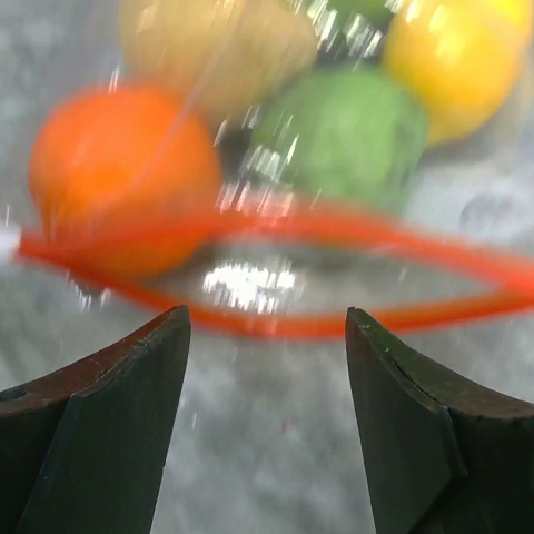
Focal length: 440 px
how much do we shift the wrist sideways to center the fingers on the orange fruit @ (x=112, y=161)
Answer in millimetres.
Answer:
Left by 58 millimetres.
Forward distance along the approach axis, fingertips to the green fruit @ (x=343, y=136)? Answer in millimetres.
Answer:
64 millimetres.
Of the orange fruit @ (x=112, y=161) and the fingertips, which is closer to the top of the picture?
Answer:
The orange fruit @ (x=112, y=161).
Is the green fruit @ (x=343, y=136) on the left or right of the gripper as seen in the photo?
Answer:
Right.
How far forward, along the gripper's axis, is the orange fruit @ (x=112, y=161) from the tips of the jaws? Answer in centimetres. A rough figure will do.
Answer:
5 centimetres.
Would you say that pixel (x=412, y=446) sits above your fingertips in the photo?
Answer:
No.
